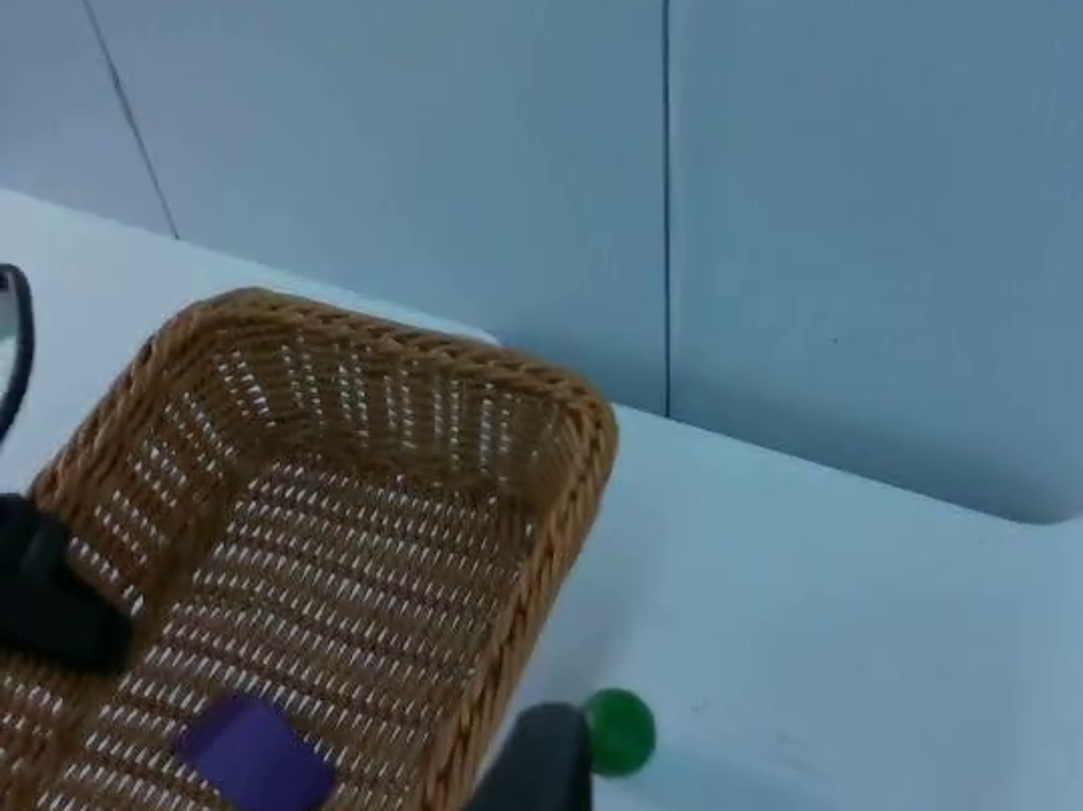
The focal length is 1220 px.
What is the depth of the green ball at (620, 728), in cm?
61.0
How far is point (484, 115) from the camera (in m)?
0.730
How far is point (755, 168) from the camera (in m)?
0.677
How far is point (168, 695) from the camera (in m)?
0.639
